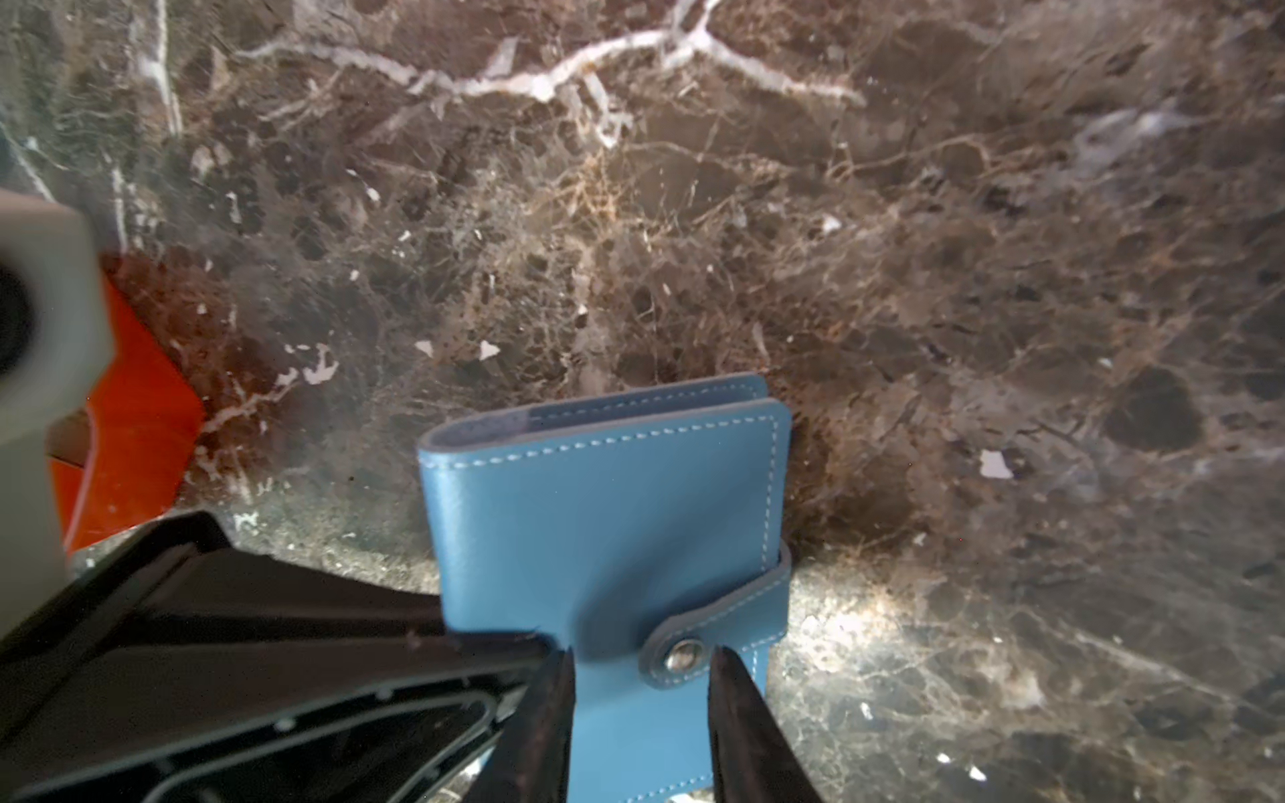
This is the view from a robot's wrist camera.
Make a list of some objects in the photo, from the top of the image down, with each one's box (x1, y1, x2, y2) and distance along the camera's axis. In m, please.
orange object: [50, 278, 205, 553], 0.195 m
blue leather wallet: [419, 374, 790, 803], 0.091 m

